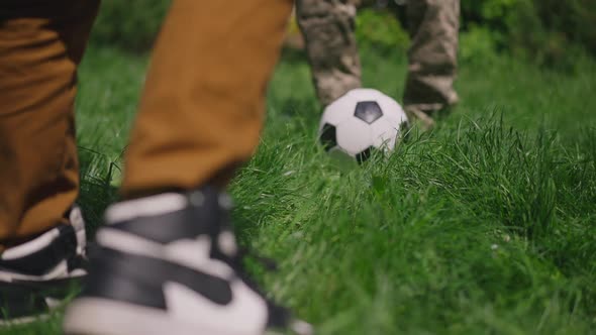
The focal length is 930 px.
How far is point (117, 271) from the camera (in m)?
1.451
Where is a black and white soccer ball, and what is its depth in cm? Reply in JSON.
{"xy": [362, 123], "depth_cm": 232.9}
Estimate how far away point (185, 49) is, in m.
1.475
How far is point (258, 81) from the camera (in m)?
1.506
